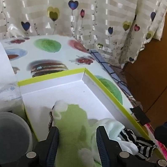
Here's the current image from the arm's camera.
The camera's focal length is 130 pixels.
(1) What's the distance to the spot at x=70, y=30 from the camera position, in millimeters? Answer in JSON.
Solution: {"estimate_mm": 594}
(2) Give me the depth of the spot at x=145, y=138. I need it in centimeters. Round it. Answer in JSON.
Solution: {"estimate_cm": 19}
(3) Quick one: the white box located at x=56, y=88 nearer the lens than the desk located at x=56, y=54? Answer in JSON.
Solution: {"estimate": true}
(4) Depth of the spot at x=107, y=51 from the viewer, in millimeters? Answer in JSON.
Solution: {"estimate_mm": 827}
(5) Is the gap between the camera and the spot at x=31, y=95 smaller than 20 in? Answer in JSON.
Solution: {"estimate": true}
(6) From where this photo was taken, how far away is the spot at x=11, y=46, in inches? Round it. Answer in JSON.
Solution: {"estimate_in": 14}
